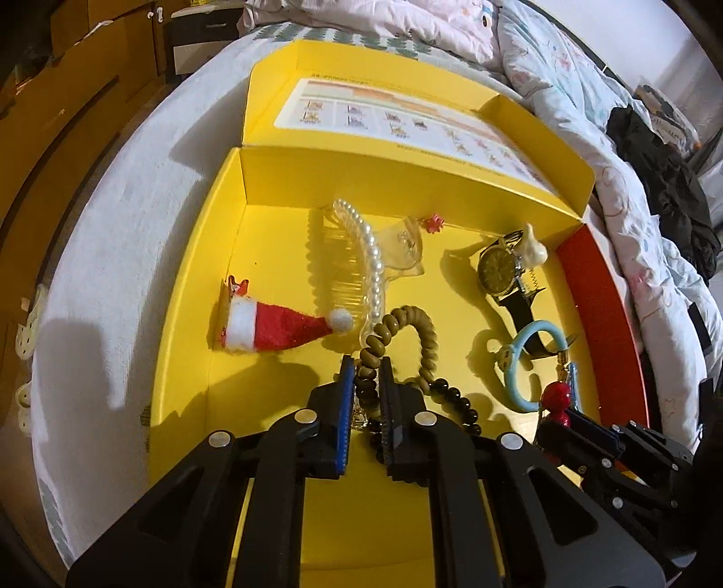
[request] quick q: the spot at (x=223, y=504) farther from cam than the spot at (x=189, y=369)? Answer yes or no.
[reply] no
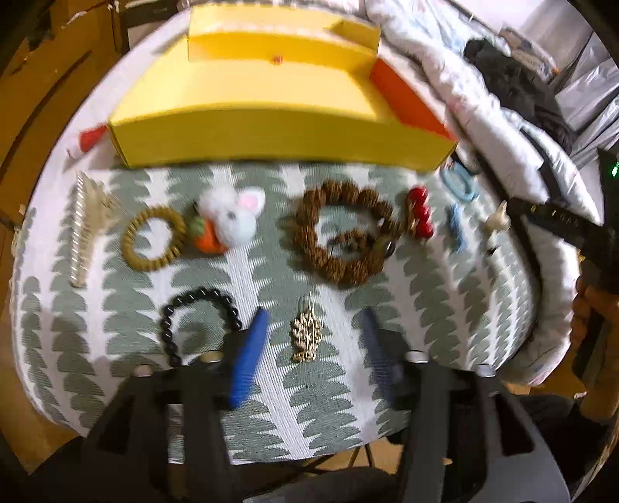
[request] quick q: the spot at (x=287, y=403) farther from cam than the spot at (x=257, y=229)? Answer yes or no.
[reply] no
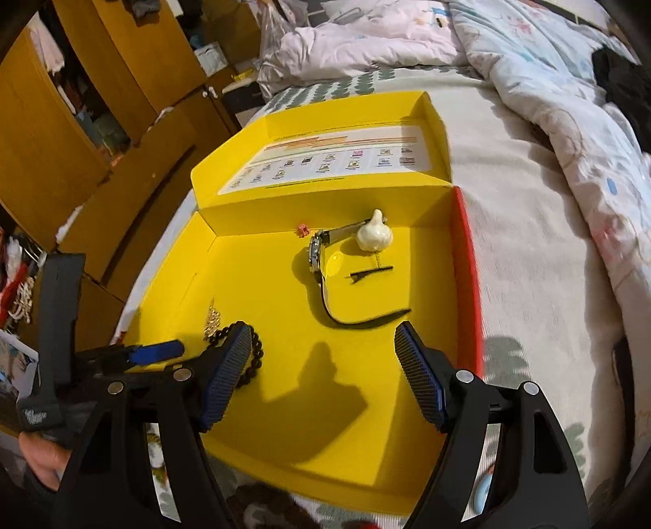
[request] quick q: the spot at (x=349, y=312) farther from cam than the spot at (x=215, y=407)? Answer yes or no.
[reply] yes
